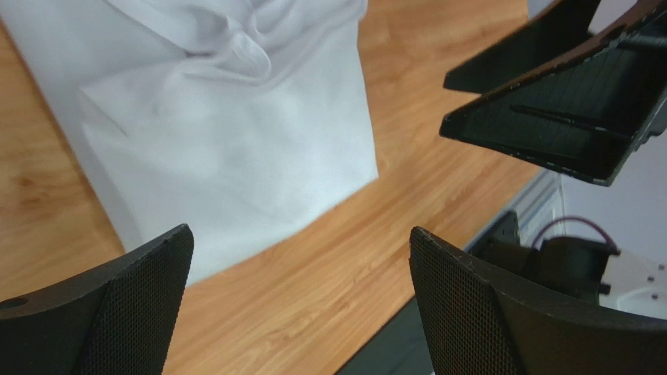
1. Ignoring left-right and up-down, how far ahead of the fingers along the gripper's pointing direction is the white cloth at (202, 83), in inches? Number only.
5.3
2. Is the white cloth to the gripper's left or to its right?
left
